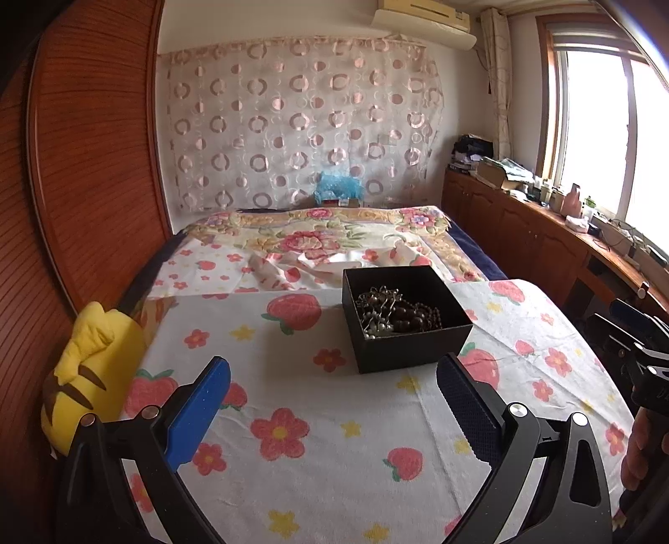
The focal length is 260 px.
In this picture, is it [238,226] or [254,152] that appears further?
[254,152]

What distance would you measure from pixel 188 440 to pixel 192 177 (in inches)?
87.26

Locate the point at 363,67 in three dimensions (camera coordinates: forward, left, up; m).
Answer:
(1.432, -0.225, 1.658)

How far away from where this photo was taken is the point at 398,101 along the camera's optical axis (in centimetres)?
160.4

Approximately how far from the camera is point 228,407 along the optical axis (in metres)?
0.223

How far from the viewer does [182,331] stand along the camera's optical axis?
30.3cm

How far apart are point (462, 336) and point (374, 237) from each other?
96.9cm

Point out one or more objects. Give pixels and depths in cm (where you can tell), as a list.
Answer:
- black box (408,318): 30.0 cm
- yellow plush toy (90,368)
- strawberry-print cloth (318,419): 22.1 cm

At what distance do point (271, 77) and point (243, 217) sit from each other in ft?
3.885

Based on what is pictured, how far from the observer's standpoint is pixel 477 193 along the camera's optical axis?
5.393 ft

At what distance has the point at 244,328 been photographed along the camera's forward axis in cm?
31.6

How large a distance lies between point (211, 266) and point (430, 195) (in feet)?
6.374

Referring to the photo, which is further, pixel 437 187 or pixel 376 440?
pixel 437 187

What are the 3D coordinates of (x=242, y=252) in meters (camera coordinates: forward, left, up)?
(1.038, 0.387, 0.138)

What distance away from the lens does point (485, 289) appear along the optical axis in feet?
1.306

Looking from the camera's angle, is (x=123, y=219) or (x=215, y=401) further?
(x=123, y=219)

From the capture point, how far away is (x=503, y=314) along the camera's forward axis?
344mm

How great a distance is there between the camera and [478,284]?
16.12 inches
